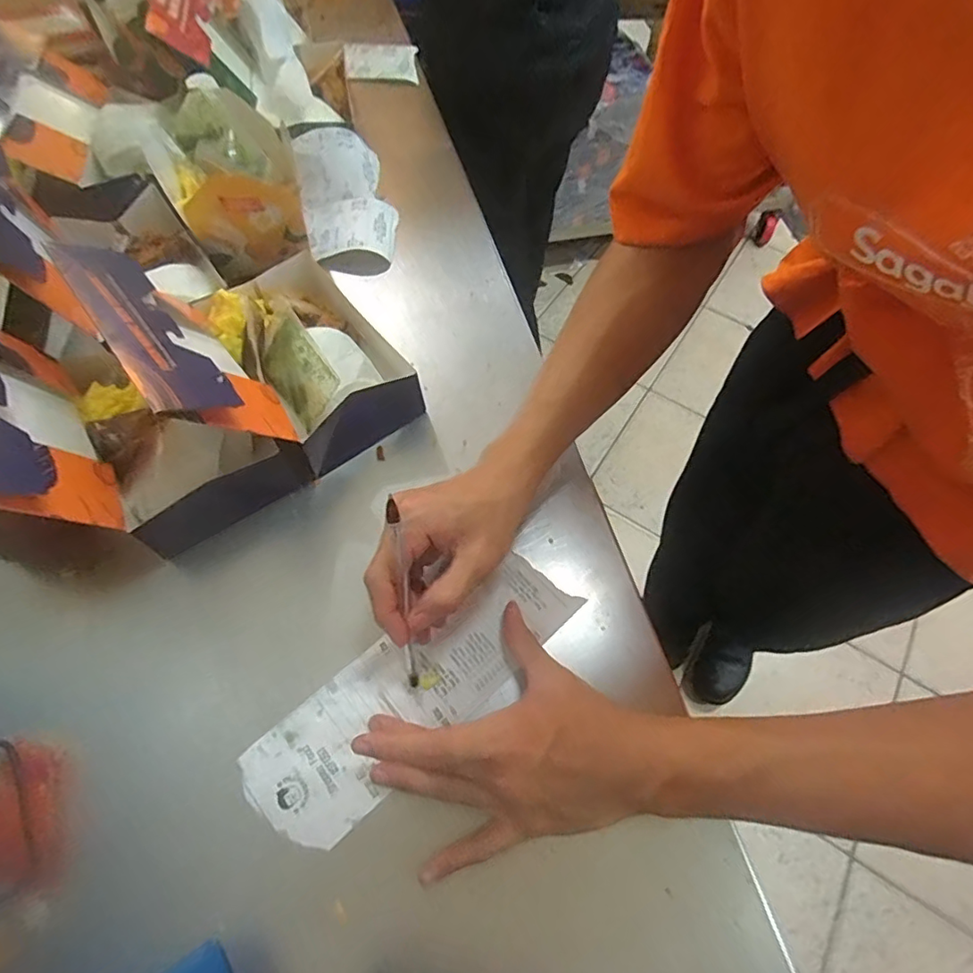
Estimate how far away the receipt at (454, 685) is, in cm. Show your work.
Edge pixels: (265, 819), (551, 581)
Real span ≈ 24.7 cm
Span in pixels = √((551 - 265)² + (819 - 581)²) = 372 px
Focal length ≈ 550 px
Depth = focal length × real span / span in pixels = 550 × 24.7 / 372 = 36.5 cm
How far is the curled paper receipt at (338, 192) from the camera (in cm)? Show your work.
Edge pixels: (335, 125), (361, 276)
Real span ≈ 15.8 cm
Span in pixels = √((361 - 335)² + (276 - 125)²) = 153 px
Depth = focal length × real span / span in pixels = 550 × 15.8 / 153 = 56.8 cm
